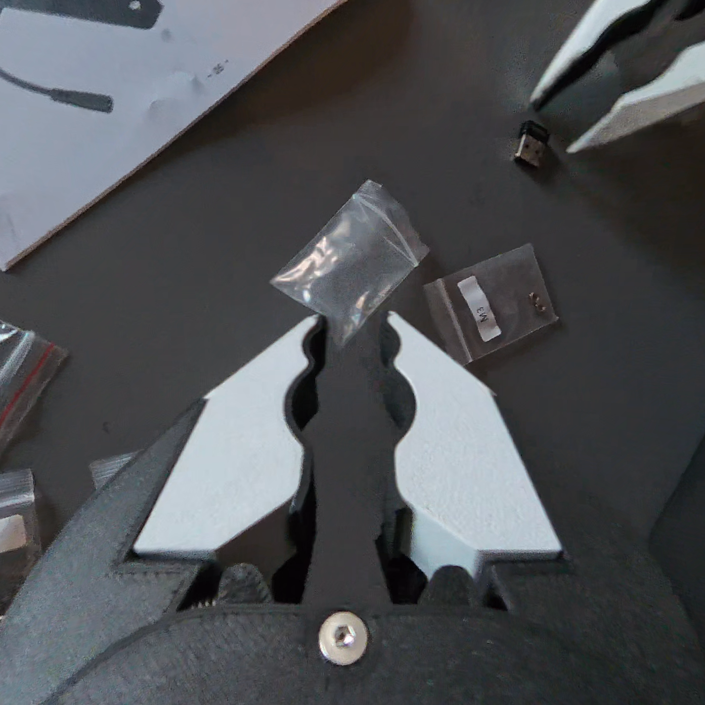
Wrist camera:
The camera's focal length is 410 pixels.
The depth at the flat labelled bag at (491, 303) is 188 millimetres.
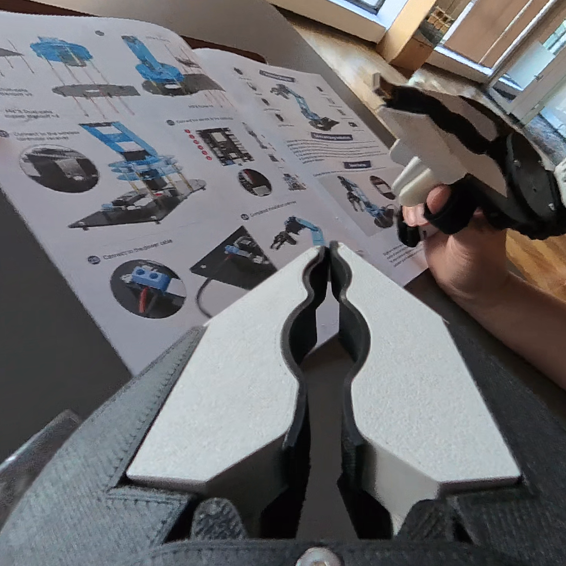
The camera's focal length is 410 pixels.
The depth at the open instruction booklet at (138, 155) is 263 millimetres.
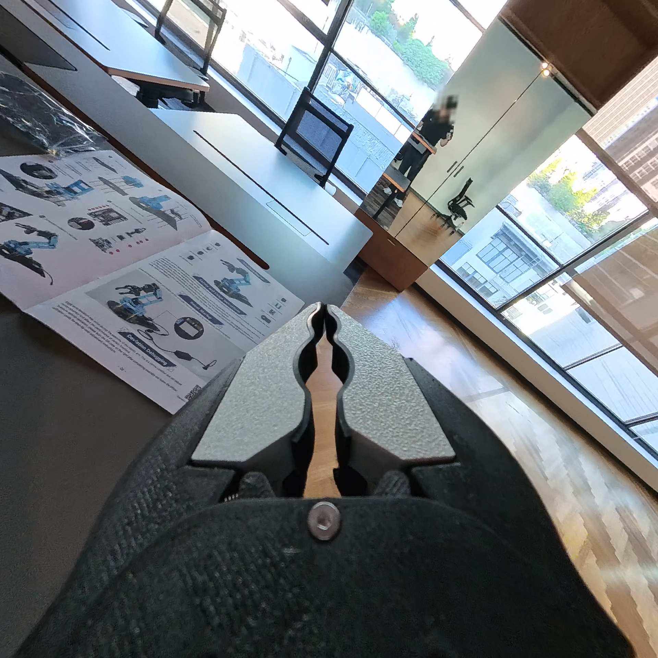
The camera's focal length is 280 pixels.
The depth at the wooden herringbone floor at (548, 459) is 2853 millimetres.
